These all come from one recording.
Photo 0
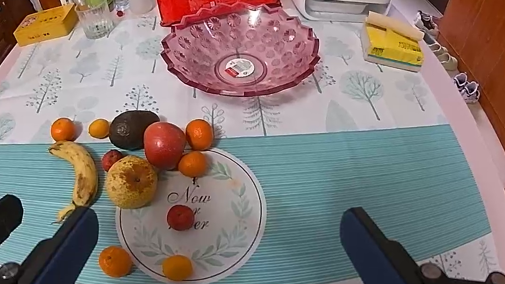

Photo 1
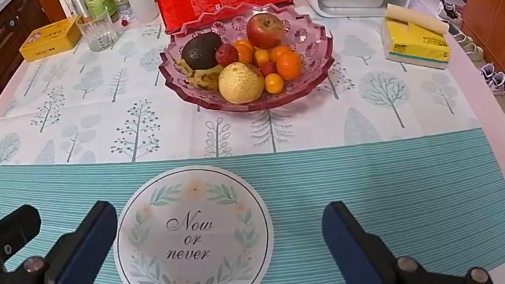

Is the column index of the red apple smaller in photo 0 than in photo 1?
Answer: yes
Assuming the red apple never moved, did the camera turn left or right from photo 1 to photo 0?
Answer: right
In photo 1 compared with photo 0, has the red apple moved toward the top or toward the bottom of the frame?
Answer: toward the top
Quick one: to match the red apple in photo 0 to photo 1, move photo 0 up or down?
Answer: up
